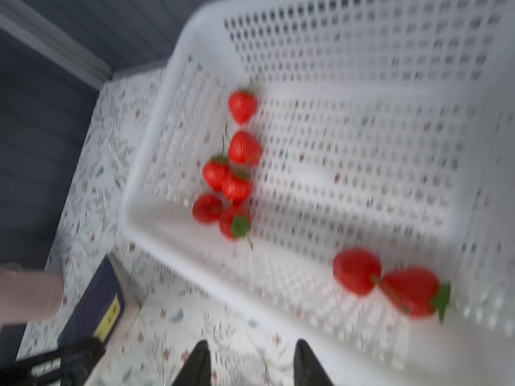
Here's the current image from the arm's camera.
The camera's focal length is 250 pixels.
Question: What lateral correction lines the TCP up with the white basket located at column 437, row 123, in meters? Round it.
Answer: right 0.17 meters

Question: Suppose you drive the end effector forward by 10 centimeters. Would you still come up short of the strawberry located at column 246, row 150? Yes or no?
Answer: yes

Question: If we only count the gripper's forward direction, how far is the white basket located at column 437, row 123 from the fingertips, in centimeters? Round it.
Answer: 18 centimeters

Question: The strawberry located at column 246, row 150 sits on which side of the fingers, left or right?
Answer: left

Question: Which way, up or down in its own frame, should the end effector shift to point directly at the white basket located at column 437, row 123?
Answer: up

